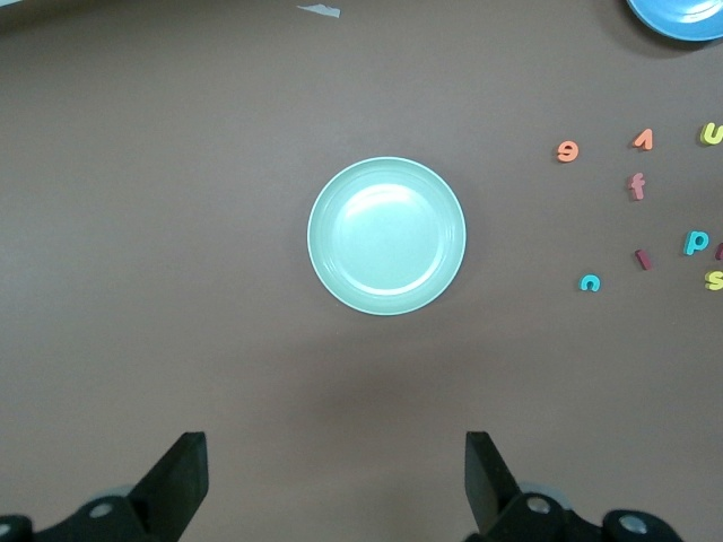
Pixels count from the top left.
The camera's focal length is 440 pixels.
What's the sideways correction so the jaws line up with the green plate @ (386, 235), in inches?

1.5 to the right

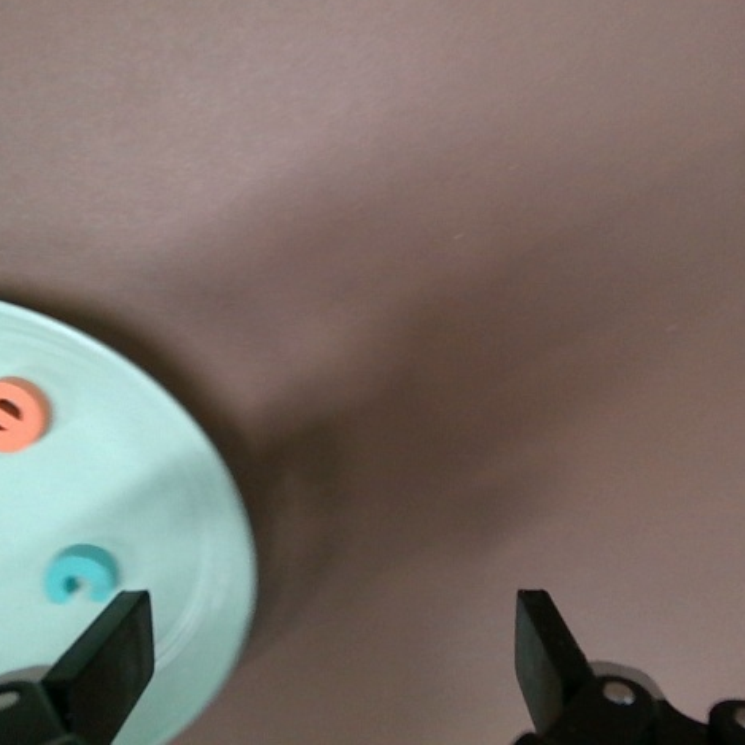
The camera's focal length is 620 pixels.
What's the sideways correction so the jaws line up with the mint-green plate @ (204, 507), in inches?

2.0 to the left

